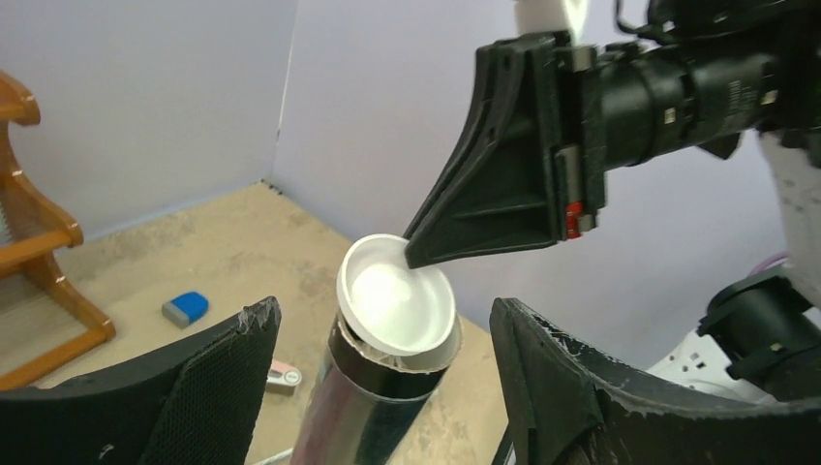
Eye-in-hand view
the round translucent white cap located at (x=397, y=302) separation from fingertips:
6.8 centimetres.
